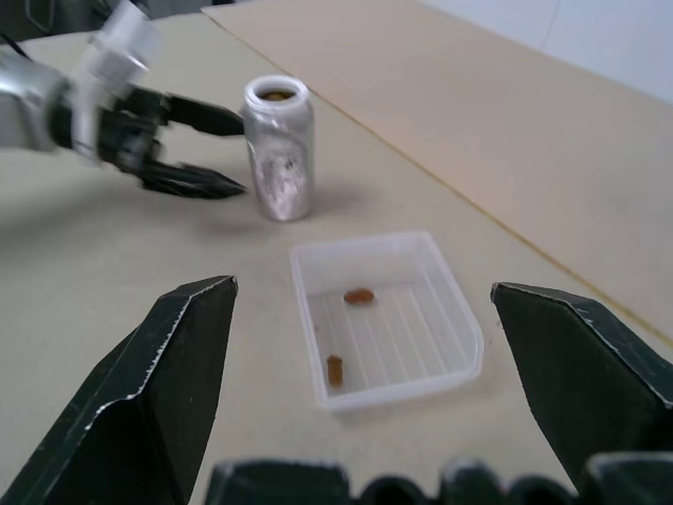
Prompt: The spot at x=519, y=336 nearer to the lens than the spot at x=111, y=117?
Response: Yes.

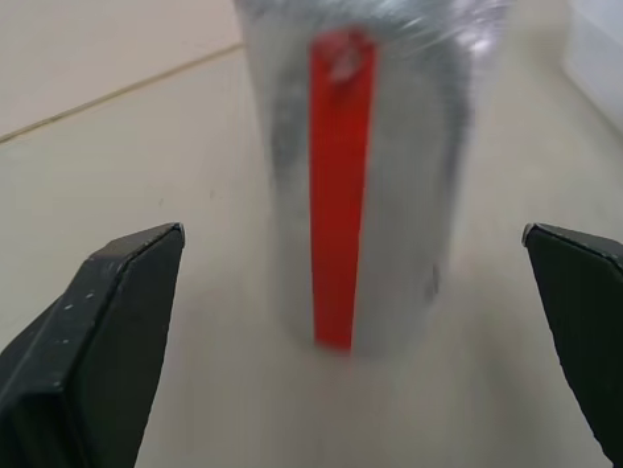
Prompt: The spot at x=262, y=402 nearer to the lens than the spot at x=606, y=102?
Response: Yes.

